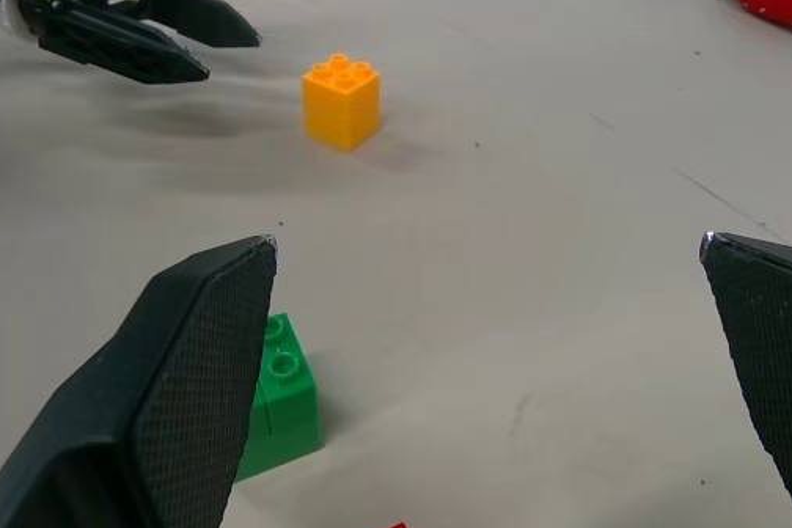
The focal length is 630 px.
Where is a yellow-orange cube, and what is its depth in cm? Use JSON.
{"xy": [338, 87], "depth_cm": 32.0}
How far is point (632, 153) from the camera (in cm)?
36.2
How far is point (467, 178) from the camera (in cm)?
32.7
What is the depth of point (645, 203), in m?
0.322
